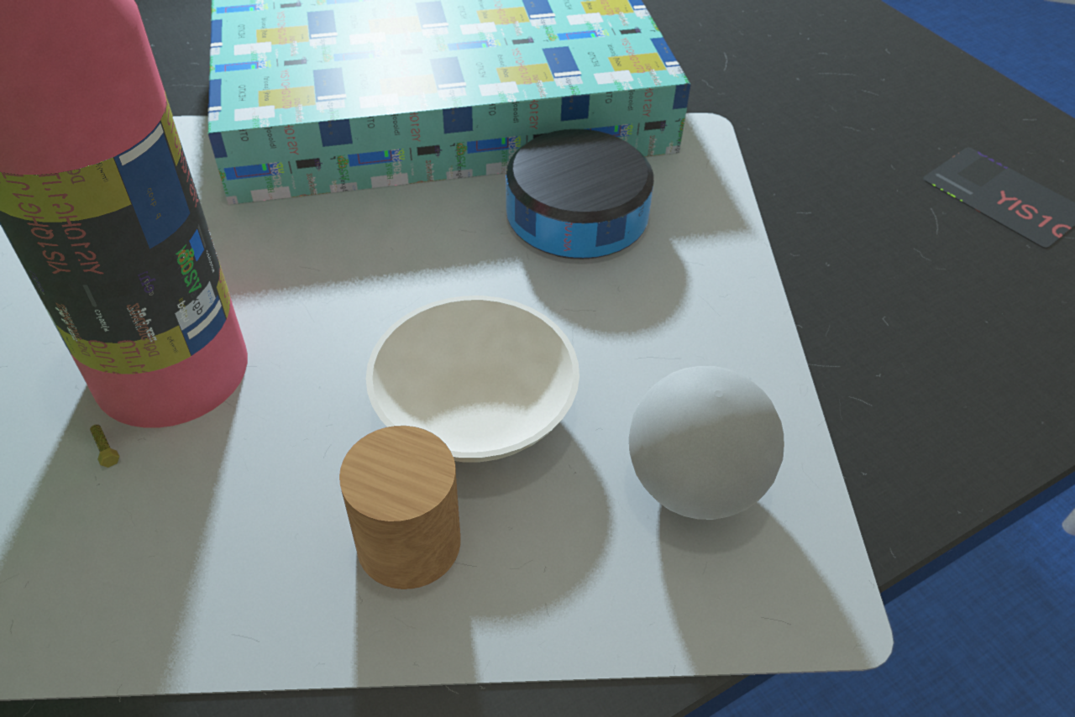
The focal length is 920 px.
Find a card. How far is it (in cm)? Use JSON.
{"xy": [1005, 196], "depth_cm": 57.5}
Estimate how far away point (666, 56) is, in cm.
57.7
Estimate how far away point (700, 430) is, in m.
0.370
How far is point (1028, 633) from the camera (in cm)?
136.7
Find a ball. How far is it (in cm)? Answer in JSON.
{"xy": [706, 442], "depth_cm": 36.9}
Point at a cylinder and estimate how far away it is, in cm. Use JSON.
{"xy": [402, 505], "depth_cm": 35.2}
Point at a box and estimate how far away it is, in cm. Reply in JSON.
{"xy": [426, 88], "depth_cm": 54.7}
